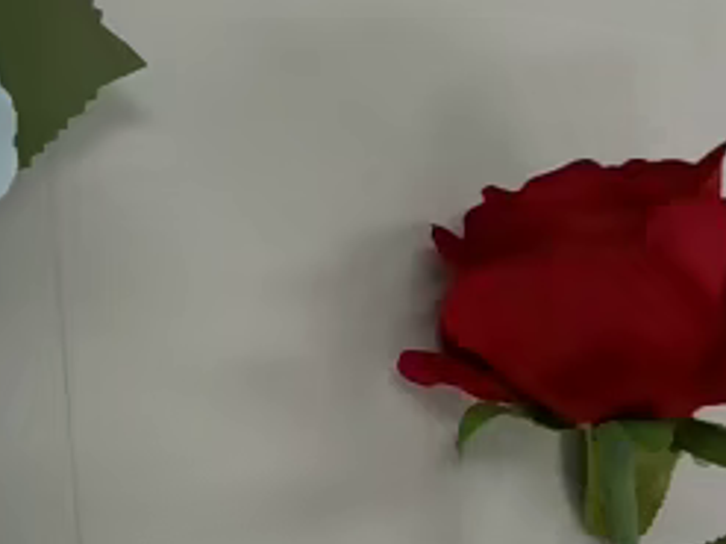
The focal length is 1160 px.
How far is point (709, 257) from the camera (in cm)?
26.1
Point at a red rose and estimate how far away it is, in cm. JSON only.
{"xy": [580, 289], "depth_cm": 25.9}
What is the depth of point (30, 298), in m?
0.260
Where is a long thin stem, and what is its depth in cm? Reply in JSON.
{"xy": [621, 492], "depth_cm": 30.8}
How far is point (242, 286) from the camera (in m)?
0.284
